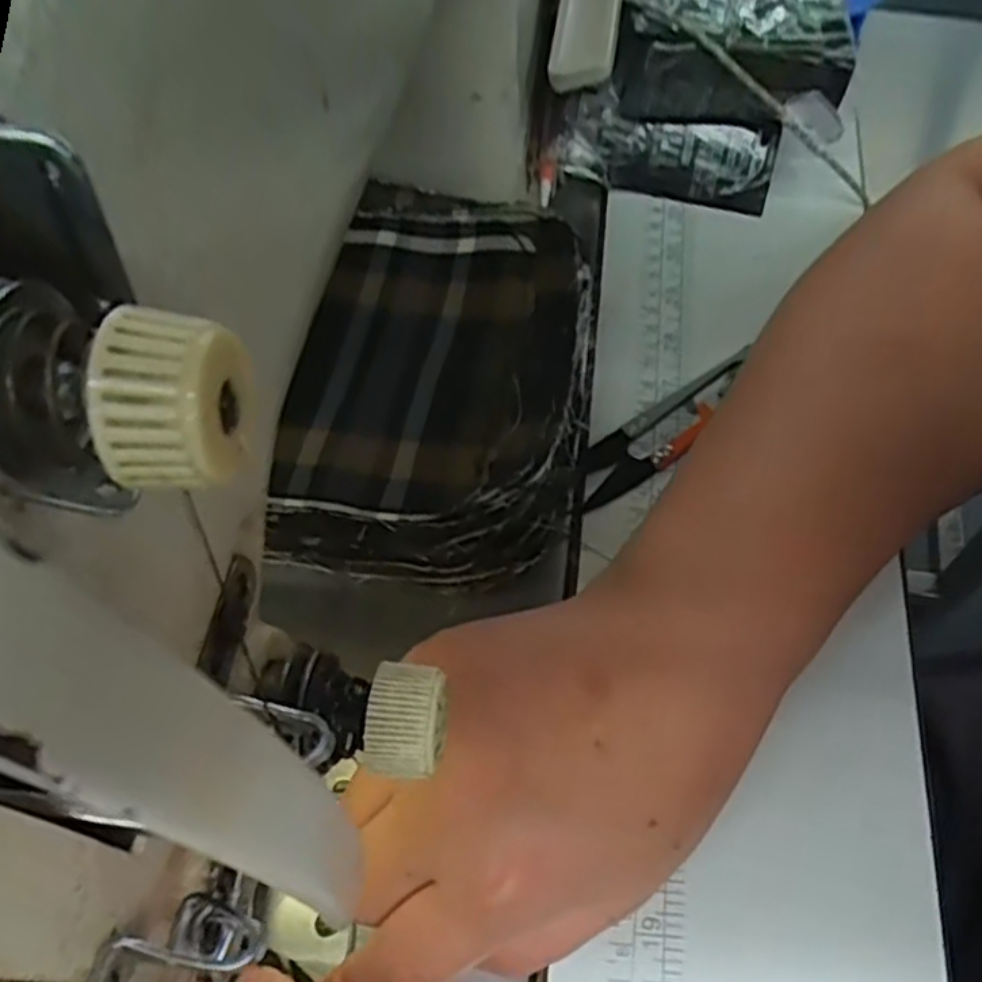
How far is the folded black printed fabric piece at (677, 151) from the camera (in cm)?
35.8
